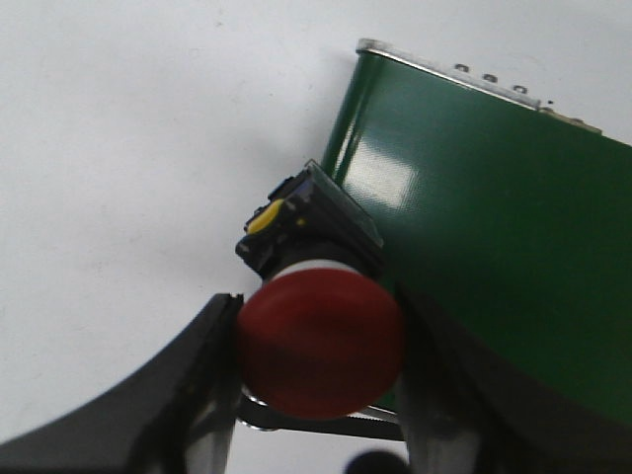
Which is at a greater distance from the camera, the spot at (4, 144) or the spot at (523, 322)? the spot at (4, 144)
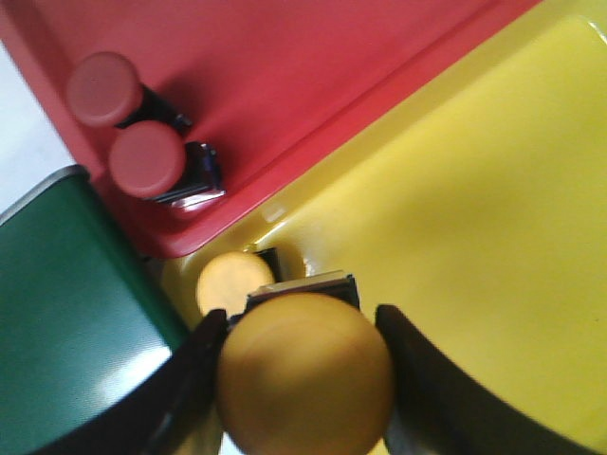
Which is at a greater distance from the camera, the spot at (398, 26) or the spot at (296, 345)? the spot at (398, 26)
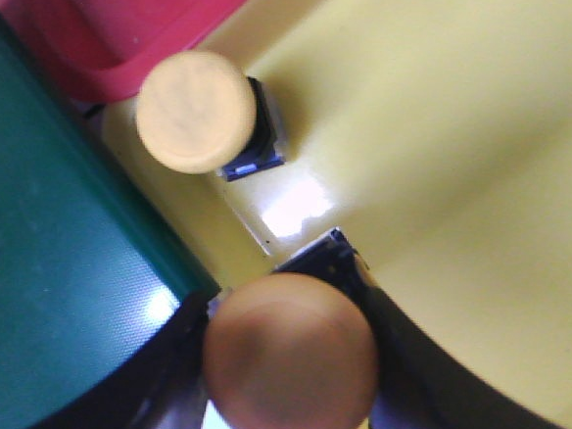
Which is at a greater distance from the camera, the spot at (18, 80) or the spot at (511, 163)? the spot at (511, 163)
